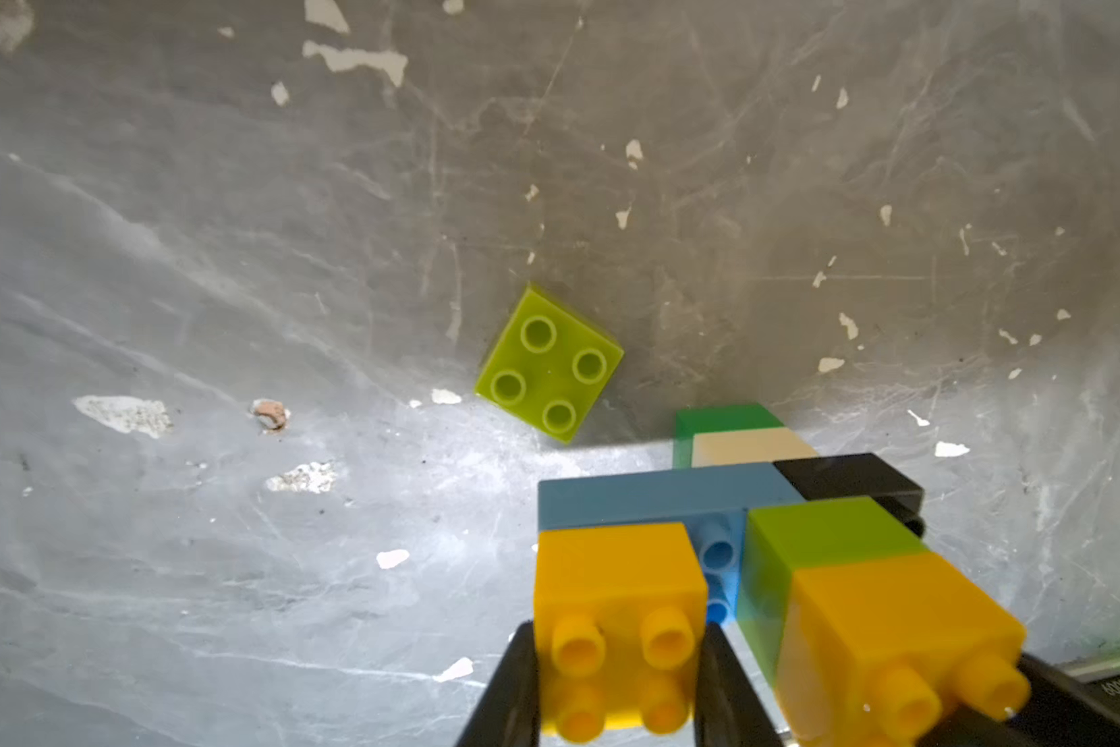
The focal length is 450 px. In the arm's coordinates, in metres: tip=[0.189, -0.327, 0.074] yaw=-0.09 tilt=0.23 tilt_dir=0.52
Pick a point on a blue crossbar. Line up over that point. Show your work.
Blue crossbar: at (645, 494)
Going straight down, the gripper lands at: (609, 652)
Offset right in the picture ≈ 0.012 m
Offset up in the picture ≈ 0.023 m
Picture right, in the arm's axes = (cos(yaw), sin(yaw)) = (cos(-0.09), sin(-0.09)) = (0.996, -0.090)
Picture up, in the arm's axes = (-sin(yaw), cos(yaw)) = (0.090, 0.996)
Move = offset right × picture right + offset up × picture up = 0.012 × (0.996, -0.090) + 0.023 × (0.090, 0.996) = (0.014, 0.022) m
Target = tip + move = (0.189, -0.327) + (0.014, 0.022) = (0.203, -0.305) m
Distance to move = √(0.014² + 0.022²) = 0.026 m
Already lined up (within 0.02 m)? 0.026 ≥ 0.02, so no
